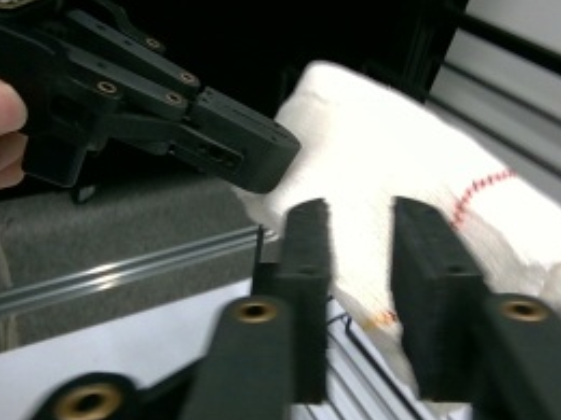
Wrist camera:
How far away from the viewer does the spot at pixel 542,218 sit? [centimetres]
12.3
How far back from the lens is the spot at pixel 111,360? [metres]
0.390
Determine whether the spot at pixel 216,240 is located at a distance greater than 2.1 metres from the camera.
no
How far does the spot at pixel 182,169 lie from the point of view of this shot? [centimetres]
176.3
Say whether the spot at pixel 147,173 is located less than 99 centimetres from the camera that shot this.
no
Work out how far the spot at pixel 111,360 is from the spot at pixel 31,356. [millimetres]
60
